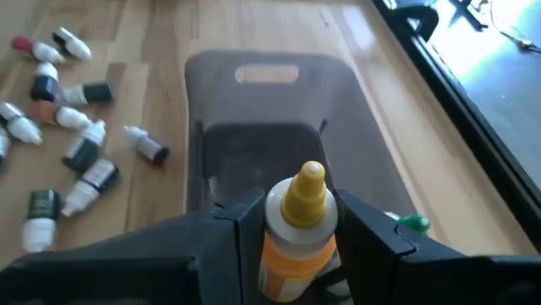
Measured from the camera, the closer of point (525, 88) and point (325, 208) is point (325, 208).
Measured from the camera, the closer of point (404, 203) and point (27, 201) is point (27, 201).
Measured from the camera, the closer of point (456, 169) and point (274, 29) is point (456, 169).
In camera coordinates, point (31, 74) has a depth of 28.2 centimetres.
